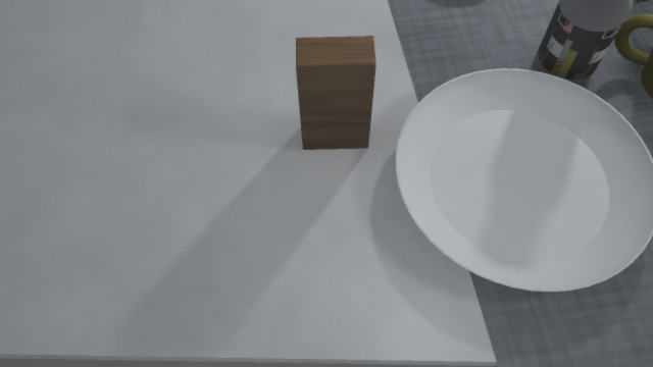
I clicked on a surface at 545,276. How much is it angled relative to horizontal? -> 32°
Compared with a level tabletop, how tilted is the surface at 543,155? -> 0°
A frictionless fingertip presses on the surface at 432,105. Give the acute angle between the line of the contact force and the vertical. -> 39°
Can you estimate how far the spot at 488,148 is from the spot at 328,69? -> 14.8 centimetres
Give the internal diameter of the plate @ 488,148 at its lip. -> 17.8 centimetres
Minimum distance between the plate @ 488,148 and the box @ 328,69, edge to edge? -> 2.1 centimetres
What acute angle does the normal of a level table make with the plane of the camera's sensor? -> 60°
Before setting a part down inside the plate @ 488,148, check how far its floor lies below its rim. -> 1.8 centimetres
